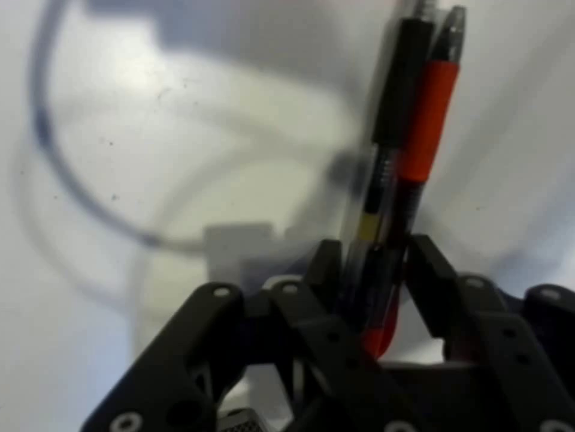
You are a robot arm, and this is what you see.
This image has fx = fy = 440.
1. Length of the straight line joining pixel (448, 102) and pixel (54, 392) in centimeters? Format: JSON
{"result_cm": 18.8}
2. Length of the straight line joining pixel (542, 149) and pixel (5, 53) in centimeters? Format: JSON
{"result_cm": 18.5}
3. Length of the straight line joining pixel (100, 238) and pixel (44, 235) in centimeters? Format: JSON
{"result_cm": 1.9}
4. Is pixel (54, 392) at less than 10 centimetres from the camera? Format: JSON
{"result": false}
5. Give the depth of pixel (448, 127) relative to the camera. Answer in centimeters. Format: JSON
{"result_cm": 15.6}
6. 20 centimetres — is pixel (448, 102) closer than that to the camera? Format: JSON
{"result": true}
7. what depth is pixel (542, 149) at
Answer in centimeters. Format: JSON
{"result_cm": 16.4}
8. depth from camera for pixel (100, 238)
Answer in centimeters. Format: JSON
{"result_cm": 15.8}
